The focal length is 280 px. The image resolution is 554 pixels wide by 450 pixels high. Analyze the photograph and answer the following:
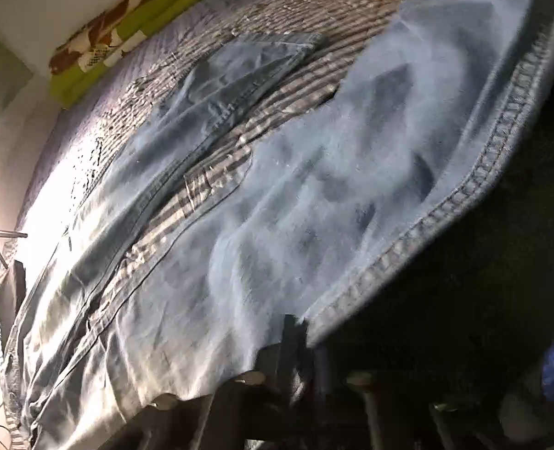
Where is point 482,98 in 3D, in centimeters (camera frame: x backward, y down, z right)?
(-8.4, -5.3, 8.0)

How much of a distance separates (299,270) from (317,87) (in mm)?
223

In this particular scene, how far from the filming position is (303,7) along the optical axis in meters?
0.423

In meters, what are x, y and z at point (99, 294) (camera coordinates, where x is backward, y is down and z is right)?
(-0.310, 0.084, -0.232)

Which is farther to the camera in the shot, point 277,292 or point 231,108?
point 231,108

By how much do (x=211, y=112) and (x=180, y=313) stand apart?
0.248 m

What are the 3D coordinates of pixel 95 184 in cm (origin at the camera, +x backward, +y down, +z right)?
(-44.2, -7.9, -33.3)

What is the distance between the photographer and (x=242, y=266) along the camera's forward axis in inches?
7.88

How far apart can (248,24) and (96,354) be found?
24.51 inches

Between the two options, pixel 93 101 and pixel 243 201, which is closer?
pixel 243 201

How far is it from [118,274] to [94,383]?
14.2 cm

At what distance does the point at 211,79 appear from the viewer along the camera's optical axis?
39.8cm

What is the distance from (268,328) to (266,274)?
0.115 feet

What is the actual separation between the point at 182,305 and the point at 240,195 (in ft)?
0.364

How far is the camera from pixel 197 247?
9.89 inches

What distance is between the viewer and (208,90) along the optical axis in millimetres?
380

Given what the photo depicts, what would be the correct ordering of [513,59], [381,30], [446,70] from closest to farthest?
1. [513,59]
2. [446,70]
3. [381,30]

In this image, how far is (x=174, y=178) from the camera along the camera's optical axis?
12.38 inches

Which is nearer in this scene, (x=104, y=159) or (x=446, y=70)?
(x=446, y=70)

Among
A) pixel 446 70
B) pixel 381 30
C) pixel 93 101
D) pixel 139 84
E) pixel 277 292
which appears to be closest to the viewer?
pixel 446 70

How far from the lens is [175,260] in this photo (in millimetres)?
263

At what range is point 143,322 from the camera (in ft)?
0.820

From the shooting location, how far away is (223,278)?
0.217 meters
